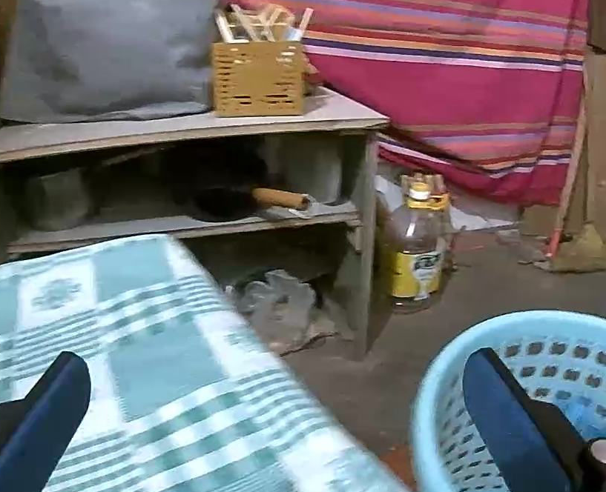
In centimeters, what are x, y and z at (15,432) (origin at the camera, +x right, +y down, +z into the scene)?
(-5.3, 3.6, 6.8)

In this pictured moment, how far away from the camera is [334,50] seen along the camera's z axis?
1.048 m

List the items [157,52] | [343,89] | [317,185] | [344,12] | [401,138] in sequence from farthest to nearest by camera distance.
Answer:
[401,138], [343,89], [344,12], [317,185], [157,52]

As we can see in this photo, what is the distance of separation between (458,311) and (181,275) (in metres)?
0.960

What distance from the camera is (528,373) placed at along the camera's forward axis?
0.356 meters

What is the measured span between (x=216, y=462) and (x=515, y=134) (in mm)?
1374

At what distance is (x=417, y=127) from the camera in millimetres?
1215

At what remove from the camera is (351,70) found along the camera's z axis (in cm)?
108.2

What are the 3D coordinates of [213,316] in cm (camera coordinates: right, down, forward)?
(-7.5, 5.9, 37.6)

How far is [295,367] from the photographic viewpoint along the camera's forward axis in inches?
40.05

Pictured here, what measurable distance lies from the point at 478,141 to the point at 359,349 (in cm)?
72.6

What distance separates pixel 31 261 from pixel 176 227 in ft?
1.366

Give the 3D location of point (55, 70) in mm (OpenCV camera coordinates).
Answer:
(-479, -340, 751)

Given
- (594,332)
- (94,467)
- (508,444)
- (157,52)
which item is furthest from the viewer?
(157,52)

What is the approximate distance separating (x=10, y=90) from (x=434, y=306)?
1.185 m

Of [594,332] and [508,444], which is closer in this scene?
[508,444]

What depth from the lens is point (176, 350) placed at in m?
0.337

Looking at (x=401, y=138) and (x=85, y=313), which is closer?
(x=85, y=313)

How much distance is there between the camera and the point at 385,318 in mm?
1181

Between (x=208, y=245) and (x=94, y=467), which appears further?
(x=208, y=245)

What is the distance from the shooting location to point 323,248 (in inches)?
43.50

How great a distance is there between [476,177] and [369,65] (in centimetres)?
52.9

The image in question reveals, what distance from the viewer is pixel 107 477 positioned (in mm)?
233
